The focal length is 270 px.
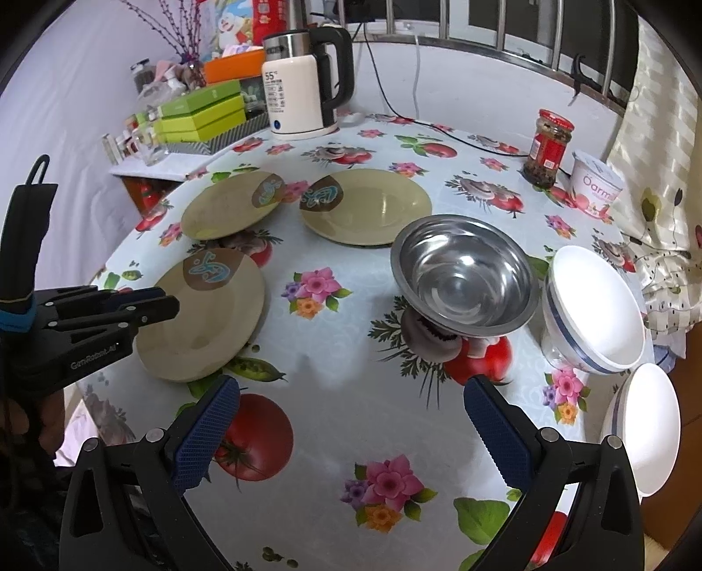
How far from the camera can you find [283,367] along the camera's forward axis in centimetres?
20.0

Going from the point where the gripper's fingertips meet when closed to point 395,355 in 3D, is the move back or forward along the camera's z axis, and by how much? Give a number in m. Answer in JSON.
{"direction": "forward", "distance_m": 0.072}

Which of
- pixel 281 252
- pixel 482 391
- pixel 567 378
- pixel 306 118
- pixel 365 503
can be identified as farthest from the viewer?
pixel 306 118

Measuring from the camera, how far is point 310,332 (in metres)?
0.217

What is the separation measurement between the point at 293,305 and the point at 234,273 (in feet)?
0.241

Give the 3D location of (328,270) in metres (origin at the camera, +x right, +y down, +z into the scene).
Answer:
(-0.021, -0.027, 0.253)

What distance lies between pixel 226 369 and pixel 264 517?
12.1 cm

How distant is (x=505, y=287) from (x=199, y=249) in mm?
334

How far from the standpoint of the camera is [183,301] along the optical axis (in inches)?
9.38

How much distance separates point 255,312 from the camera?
21.6 centimetres

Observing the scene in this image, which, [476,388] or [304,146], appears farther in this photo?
[304,146]

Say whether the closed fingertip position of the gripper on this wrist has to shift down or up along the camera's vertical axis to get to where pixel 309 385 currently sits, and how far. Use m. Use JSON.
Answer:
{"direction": "down", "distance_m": 0.028}

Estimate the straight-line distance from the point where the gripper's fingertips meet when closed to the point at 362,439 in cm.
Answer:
7.0

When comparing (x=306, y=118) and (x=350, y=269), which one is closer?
(x=350, y=269)

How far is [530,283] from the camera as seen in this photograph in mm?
187

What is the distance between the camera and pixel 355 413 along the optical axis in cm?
17.8

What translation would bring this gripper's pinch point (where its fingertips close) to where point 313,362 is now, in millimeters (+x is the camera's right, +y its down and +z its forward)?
(-29, 12, 72)

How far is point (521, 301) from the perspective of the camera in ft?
0.611

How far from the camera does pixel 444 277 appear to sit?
0.241 m

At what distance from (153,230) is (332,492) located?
0.419 meters

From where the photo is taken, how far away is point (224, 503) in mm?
136

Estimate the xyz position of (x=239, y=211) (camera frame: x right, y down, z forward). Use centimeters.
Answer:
(-14.2, -11.2, 31.4)

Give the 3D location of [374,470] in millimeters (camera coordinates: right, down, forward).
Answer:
(16, 114, 153)

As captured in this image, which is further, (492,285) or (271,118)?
(271,118)

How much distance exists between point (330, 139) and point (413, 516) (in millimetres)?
554

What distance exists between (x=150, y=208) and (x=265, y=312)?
102.2 centimetres

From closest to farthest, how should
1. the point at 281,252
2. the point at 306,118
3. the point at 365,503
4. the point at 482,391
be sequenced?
the point at 482,391 → the point at 365,503 → the point at 281,252 → the point at 306,118
